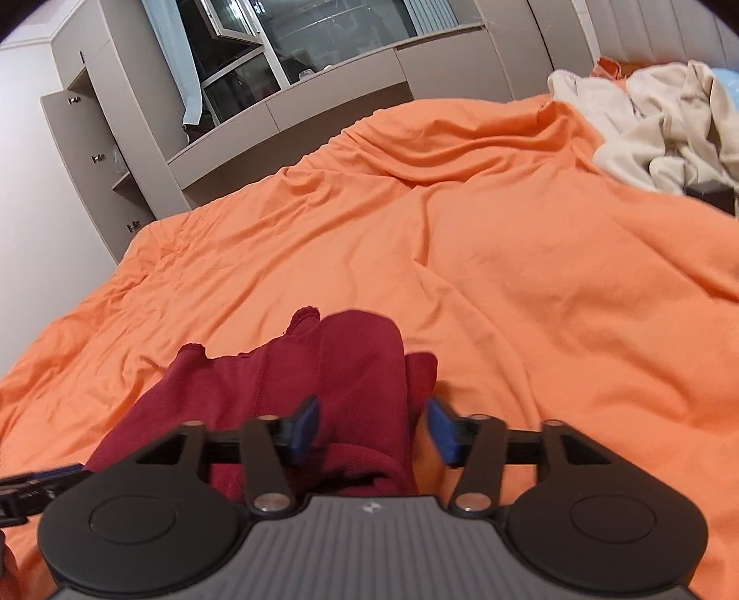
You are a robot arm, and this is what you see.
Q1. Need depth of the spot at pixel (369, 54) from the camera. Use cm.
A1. 123.8

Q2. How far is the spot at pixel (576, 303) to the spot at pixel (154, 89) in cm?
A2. 238.5

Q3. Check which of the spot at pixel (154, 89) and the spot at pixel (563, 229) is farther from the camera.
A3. spot at pixel (154, 89)

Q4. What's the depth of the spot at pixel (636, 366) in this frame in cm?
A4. 17.4

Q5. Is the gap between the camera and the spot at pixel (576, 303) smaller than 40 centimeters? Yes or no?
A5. Yes.

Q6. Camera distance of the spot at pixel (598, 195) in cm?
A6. 28.2

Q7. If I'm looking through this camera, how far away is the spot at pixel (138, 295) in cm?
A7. 86.9

